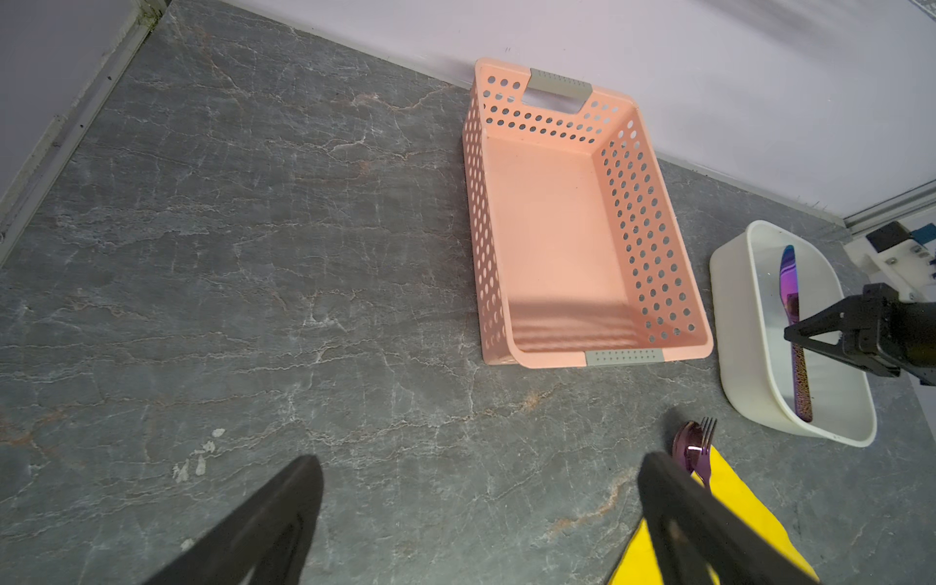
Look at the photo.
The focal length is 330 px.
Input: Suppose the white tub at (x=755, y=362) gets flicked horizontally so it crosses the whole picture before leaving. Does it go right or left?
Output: Left.
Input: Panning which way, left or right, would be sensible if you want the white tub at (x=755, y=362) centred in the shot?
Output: Right.
